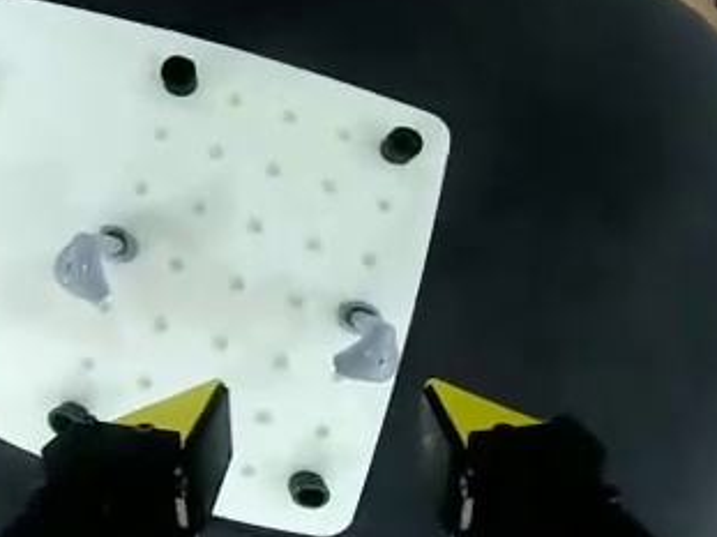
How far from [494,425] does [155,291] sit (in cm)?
11.0

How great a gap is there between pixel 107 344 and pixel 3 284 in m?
0.043

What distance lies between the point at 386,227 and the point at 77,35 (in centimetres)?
13.5

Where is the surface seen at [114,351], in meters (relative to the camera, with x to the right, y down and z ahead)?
(-0.078, 0.029, 0.142)

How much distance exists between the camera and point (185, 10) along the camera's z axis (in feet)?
0.527

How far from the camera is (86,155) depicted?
0.143 meters

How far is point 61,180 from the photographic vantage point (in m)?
0.140

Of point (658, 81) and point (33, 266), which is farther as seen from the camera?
point (658, 81)

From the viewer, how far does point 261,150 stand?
0.159m

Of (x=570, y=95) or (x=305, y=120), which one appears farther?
(x=570, y=95)

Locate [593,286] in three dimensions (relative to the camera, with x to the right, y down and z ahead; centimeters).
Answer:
(10.3, 1.0, 19.7)

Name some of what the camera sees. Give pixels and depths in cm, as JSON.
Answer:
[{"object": "earbuds", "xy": [365, 346], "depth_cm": 13.1}]

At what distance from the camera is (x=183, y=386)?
0.147 m

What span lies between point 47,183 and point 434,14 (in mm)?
168

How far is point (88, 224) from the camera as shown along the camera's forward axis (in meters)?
0.142

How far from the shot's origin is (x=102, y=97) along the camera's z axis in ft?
0.477

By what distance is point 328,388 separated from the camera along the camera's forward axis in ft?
0.523

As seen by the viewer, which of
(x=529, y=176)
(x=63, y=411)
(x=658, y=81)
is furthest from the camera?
(x=658, y=81)
